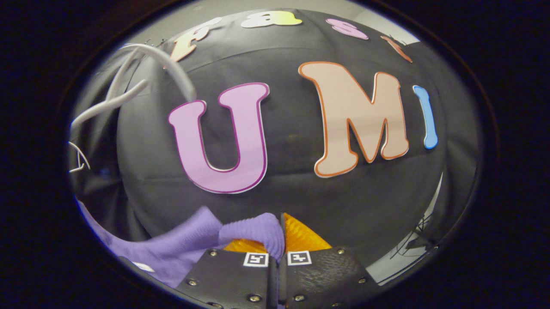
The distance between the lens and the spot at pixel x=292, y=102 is 11 in.
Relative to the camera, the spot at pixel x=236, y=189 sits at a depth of 12 in.
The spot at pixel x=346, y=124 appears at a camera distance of 11 in.
